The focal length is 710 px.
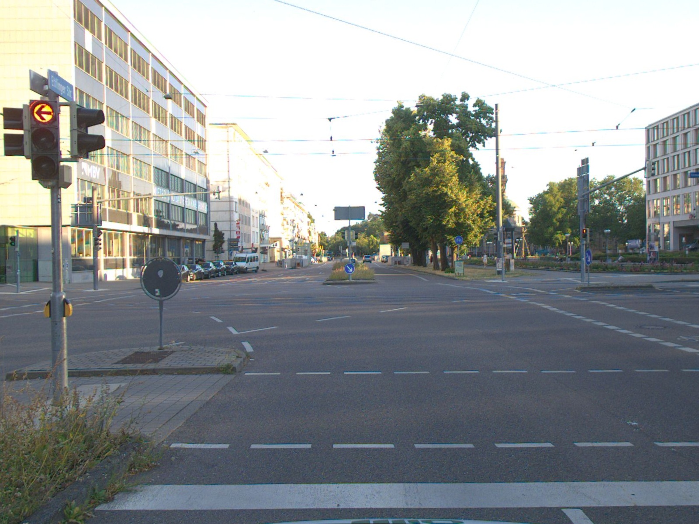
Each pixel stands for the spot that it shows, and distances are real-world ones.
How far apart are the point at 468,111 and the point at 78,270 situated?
37.6 meters

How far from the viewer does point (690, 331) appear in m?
14.5

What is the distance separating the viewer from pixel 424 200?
5939 centimetres

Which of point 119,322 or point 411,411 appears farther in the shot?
point 119,322

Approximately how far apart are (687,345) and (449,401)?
21.7ft

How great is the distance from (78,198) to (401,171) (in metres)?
30.3

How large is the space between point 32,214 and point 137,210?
16.2 metres

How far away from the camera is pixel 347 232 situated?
152ft

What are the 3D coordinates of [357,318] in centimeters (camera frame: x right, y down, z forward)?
(20, 136, 1802)

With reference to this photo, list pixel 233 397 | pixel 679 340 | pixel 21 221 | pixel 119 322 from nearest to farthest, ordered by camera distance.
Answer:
pixel 233 397 < pixel 679 340 < pixel 119 322 < pixel 21 221

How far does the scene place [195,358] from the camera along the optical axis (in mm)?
10669

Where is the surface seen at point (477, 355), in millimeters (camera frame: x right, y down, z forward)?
(2095, 1462, 11483)

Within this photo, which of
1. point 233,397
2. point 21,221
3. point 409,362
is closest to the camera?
point 233,397

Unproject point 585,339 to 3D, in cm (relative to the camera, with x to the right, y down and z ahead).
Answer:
(457, 142, 1354)

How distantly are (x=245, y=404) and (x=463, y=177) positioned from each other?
61849 mm

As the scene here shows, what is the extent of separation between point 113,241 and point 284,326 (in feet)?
169

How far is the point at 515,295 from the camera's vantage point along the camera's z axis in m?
24.7

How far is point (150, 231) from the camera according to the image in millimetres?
71696

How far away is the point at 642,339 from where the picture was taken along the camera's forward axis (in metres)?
13.3

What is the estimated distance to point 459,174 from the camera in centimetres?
6661

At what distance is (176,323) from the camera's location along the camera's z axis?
17.5 metres

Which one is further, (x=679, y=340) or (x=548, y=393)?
(x=679, y=340)

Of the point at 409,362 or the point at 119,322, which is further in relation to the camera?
the point at 119,322
